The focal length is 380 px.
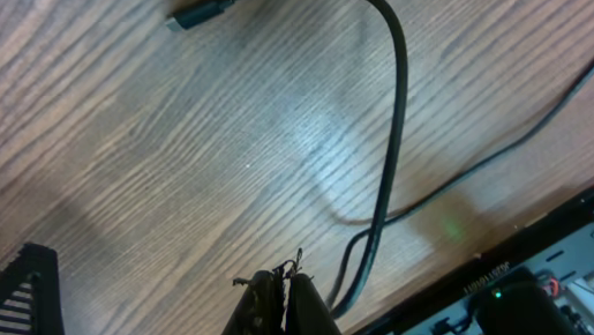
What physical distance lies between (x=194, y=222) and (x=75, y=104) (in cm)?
10.9

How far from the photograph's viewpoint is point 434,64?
0.743 feet

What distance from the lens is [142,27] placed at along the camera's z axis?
7.30 inches

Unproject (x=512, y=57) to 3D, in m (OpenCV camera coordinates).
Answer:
(0.135, -0.069, 0.233)

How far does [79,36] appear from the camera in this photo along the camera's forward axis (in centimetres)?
18.3

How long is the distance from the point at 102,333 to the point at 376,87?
30.1cm

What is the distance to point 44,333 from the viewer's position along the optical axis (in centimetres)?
18.9

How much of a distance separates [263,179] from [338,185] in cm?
5.5

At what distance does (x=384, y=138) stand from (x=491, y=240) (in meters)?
0.170

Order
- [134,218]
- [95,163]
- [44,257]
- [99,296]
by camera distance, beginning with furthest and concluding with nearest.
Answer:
[99,296] > [134,218] > [95,163] > [44,257]

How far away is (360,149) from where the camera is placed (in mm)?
255

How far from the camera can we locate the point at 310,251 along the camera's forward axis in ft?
1.001

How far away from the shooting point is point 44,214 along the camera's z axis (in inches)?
9.44

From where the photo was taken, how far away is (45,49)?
18.3 cm

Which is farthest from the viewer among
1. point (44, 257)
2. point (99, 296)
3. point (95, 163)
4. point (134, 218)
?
point (99, 296)

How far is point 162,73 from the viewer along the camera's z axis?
0.659 ft

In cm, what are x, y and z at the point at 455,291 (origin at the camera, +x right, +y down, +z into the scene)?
(13.2, 10.4, 31.8)

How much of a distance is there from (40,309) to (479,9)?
0.289m

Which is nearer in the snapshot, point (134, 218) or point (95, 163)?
point (95, 163)

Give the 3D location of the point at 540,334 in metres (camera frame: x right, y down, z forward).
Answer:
(0.167, 0.114, 0.262)

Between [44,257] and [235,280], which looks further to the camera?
[235,280]

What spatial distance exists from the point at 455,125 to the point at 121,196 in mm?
228

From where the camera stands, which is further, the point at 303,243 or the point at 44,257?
the point at 303,243
